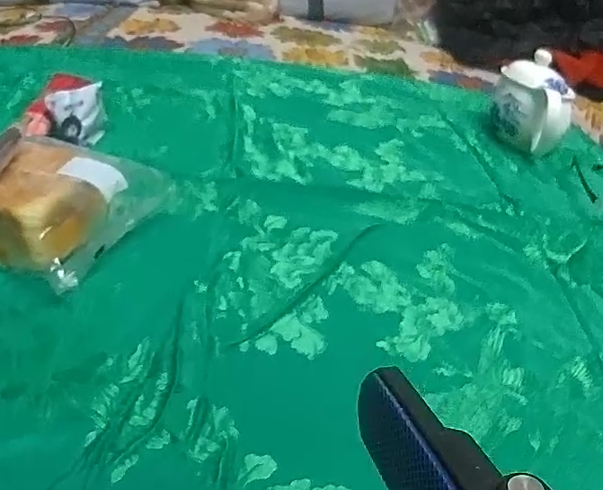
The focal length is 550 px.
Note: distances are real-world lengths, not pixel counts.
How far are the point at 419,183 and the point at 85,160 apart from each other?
272 millimetres

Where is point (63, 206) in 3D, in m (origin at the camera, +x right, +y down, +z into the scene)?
(-0.126, -0.020, 0.275)

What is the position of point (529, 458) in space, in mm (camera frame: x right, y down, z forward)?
(116, 100, 241)

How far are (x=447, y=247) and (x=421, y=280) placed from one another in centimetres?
4.9

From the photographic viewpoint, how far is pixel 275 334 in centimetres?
28.3

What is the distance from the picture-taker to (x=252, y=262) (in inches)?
12.85

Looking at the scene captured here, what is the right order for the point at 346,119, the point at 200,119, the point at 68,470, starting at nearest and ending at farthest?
1. the point at 68,470
2. the point at 200,119
3. the point at 346,119

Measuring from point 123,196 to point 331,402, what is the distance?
161mm

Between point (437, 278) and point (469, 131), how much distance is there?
29.4cm

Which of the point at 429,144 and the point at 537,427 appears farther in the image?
the point at 429,144

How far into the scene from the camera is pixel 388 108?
2.003ft

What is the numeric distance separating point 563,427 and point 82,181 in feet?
0.96

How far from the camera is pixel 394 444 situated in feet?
0.34

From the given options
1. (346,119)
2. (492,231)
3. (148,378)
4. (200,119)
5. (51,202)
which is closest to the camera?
(148,378)

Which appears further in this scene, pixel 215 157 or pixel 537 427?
pixel 215 157

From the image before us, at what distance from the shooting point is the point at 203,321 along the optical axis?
28.0 centimetres

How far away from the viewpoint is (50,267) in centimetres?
27.5

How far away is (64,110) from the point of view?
407mm

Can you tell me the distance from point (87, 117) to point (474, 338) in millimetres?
323

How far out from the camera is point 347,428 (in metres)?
0.24

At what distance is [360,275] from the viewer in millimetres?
336

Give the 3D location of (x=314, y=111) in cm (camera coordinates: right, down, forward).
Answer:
(1.6, -13.3, 55.6)

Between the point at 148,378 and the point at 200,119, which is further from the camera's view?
the point at 200,119
